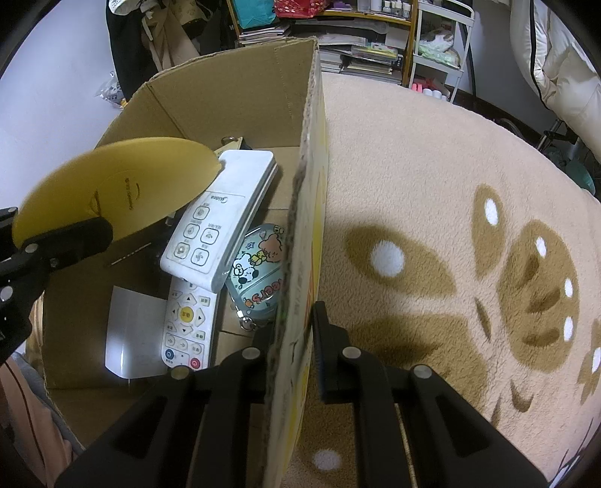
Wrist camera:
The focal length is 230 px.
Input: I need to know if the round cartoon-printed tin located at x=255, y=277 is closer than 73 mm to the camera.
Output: nope
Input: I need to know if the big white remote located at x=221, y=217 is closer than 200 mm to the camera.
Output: yep
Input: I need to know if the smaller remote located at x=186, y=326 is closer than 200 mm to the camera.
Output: yep
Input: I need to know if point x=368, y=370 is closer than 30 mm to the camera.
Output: nope
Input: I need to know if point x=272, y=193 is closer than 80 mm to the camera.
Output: nope
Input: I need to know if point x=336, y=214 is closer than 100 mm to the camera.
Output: nope
